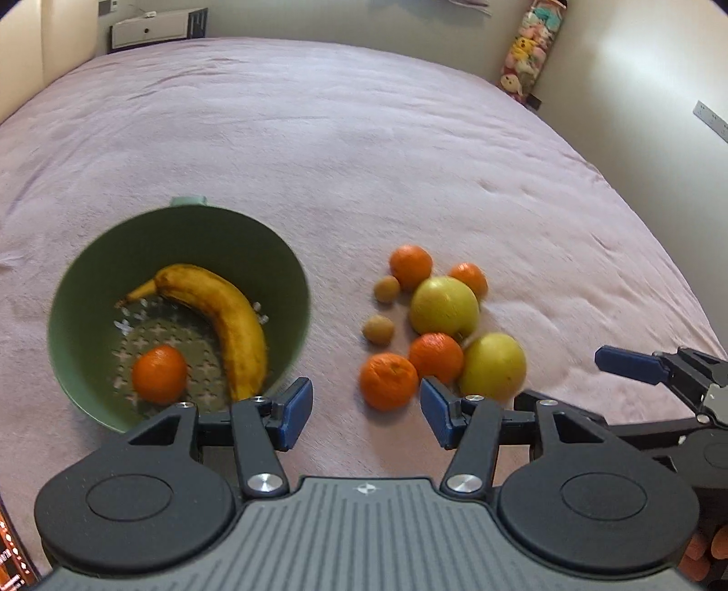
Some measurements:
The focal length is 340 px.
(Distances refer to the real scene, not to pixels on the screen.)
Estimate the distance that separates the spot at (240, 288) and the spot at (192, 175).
Straight line: 23.1 centimeters.
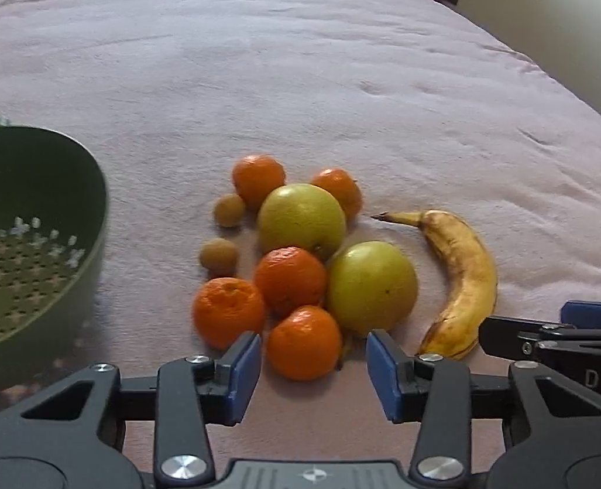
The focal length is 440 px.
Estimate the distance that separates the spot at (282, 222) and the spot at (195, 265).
Straight line: 7.1 centimeters.
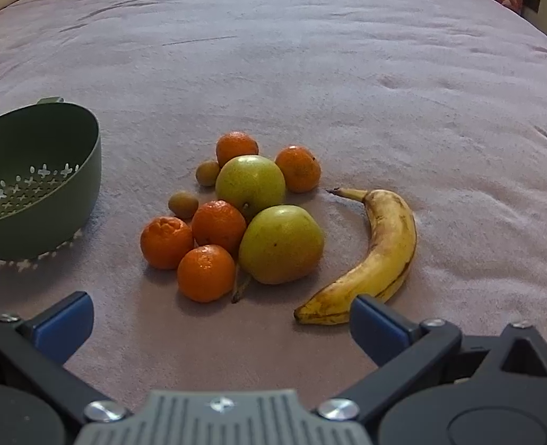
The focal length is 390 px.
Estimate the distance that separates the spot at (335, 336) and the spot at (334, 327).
Straight line: 0.8 centimeters.
